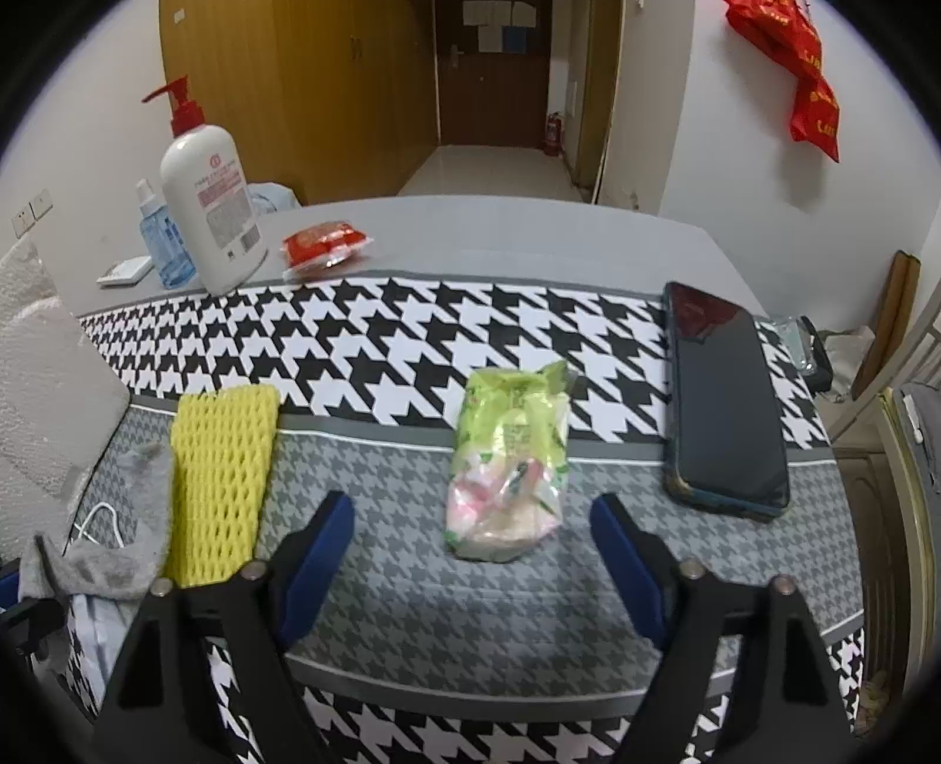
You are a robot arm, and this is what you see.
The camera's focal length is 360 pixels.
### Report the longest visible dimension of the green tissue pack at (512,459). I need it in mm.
Around 75 mm

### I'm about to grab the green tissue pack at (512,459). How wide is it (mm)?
Around 42 mm

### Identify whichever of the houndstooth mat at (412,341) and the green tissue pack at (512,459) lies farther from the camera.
The houndstooth mat

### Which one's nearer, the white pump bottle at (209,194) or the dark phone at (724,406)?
The dark phone

